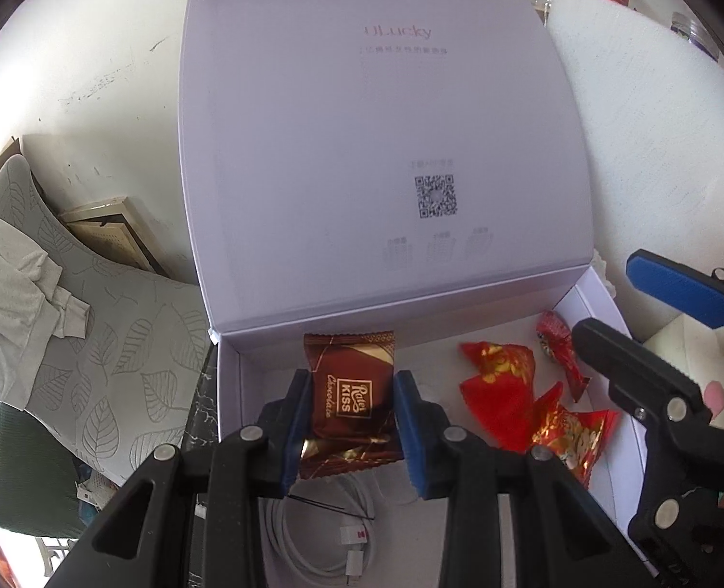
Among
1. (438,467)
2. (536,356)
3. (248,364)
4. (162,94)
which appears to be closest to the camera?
(438,467)

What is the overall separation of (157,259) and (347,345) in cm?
74.8

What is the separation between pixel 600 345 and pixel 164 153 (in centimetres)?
57.5

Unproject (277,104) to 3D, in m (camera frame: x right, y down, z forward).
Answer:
(-0.037, -0.084, 0.107)

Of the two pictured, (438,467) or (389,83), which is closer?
(438,467)

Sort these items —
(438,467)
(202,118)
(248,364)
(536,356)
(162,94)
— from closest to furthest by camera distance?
(438,467)
(202,118)
(248,364)
(536,356)
(162,94)

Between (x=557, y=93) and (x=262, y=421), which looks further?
(x=557, y=93)

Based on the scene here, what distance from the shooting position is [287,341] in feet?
0.475

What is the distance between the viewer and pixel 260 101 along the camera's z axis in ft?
0.347

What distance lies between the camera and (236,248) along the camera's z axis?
0.392 feet

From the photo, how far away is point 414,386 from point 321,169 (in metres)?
0.096

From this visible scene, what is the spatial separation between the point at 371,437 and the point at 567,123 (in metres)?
0.198

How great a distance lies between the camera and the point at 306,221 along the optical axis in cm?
12.1

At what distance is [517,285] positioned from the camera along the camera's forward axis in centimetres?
14.6

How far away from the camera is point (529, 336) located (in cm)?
18.1

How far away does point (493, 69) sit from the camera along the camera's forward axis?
112 mm

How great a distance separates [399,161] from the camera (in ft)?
0.391

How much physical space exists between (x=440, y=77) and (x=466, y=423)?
0.186m

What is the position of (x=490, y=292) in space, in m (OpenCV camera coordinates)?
(0.068, -0.001, 0.146)

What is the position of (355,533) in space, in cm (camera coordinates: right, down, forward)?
(-0.2, 12.0, 11.2)

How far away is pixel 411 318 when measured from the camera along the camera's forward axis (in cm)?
15.1

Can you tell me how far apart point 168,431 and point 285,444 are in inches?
19.81

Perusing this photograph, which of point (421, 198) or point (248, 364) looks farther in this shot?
point (248, 364)
